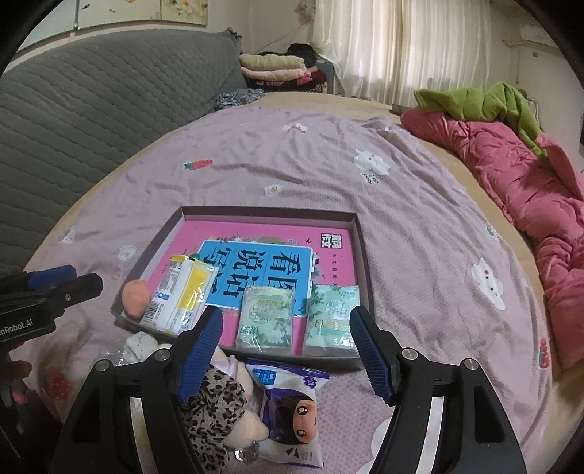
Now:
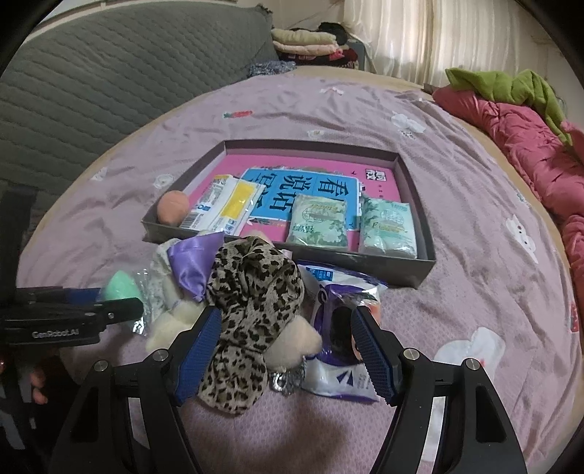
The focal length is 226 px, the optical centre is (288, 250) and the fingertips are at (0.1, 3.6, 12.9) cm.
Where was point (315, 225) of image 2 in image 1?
[260, 326]
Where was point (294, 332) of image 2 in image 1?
[243, 427]
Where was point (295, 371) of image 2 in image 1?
[251, 450]
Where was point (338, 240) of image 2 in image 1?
[282, 341]
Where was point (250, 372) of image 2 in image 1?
[215, 452]
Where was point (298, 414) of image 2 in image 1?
out of view
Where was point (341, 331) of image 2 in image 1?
[284, 422]
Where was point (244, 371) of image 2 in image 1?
[210, 451]
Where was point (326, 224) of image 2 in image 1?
[271, 324]
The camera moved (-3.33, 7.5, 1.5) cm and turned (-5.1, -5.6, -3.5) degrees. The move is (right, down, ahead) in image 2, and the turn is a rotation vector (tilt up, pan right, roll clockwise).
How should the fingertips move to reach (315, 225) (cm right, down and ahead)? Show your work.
In image 1: (260, 326)
Lens distortion: small
Corrected for the turn = (260, 326) rotated by (5.1, 5.6, 3.5) degrees = (279, 303)
Disparity in y = 303 − 225 = 78 px
Pixels from centre = 303 − 250 = 53 px
Depth = (focal length × move down − pixels from centre × move ahead) / disparity = (226 × 7.5 − 53 × 1.5) / 78 = (1695 − 79.5) / 78 = 1615.5 / 78 = 20.7 cm
Right of the camera = (x − centre x) × depth / focal length = (315 − 288) × 20.7 / 226 = 2.5 cm
Down from the camera = (y − centre y) × depth / focal length = (225 − 250) × 20.7 / 226 = -2.3 cm
From the fingertips = (right, down, depth) − fingertips = (2.5, -2.3, 20.7) − (0.1, 3.6, 12.9) = (2.4, -5.9, 7.8) cm
Between the fingers? no
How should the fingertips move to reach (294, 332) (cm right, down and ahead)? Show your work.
In image 1: (243, 427)
Lens distortion: too large to triangulate
Depth by eye ≈ 13.9 cm
Right of the camera ≈ 0.4 cm
Down from the camera ≈ 5.3 cm
From the fingertips = (right, down, depth) − fingertips = (0.4, 5.3, 13.9) − (0.1, 3.6, 12.9) = (0.3, 1.7, 1.0) cm
Between the fingers? no
